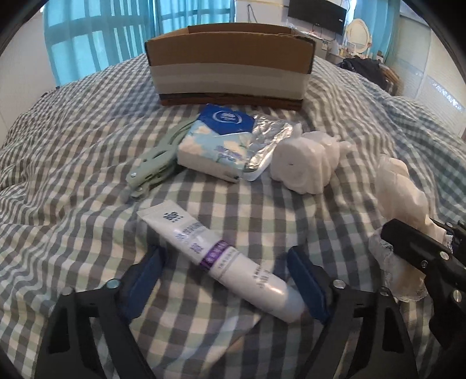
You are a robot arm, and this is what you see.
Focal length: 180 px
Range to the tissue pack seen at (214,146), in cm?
It's 13.0 cm away.
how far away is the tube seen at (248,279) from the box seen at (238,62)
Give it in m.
Looks like 0.218 m.
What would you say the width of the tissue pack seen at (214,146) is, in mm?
Around 49 mm across.
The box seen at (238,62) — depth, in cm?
About 16.6 cm.
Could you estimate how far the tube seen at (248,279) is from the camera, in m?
That's 0.084 m.
